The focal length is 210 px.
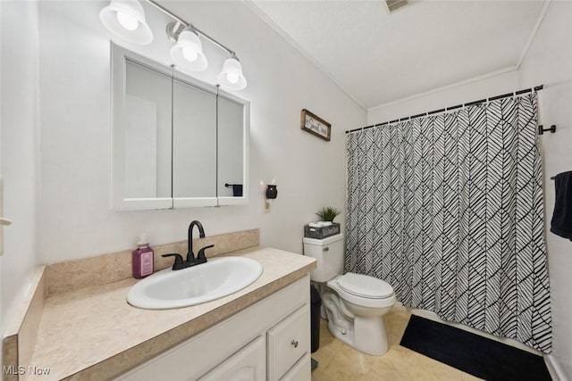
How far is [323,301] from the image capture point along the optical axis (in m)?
1.86

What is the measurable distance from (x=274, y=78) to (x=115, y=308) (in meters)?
1.56

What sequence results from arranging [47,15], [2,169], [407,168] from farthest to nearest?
1. [407,168]
2. [47,15]
3. [2,169]

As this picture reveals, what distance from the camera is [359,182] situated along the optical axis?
7.52ft

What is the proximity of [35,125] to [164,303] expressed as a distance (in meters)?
0.69

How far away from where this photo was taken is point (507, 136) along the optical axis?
1536 millimetres

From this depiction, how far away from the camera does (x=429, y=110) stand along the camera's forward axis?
2.50m

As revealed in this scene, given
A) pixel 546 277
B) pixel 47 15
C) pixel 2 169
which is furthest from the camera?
pixel 546 277

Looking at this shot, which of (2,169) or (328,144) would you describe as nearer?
(2,169)

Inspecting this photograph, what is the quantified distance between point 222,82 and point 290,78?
73 cm

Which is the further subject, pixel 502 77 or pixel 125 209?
pixel 502 77

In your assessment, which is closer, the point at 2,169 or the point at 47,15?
the point at 2,169

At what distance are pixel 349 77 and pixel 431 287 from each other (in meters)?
2.15

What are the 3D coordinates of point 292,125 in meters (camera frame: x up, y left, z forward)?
(0.53, -0.05, 1.71)

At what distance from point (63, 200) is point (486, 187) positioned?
2.48 meters

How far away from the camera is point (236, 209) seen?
128 centimetres

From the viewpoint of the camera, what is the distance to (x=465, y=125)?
171 cm

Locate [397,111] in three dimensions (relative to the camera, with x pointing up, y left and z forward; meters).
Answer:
(1.02, -1.44, 2.72)

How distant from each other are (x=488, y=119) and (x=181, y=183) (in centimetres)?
220

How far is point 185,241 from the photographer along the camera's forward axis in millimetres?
1036

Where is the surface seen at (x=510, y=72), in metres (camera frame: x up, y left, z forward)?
(1.15, -2.19, 2.05)

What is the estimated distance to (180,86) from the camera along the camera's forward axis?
3.30 ft

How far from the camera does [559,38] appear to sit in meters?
1.20
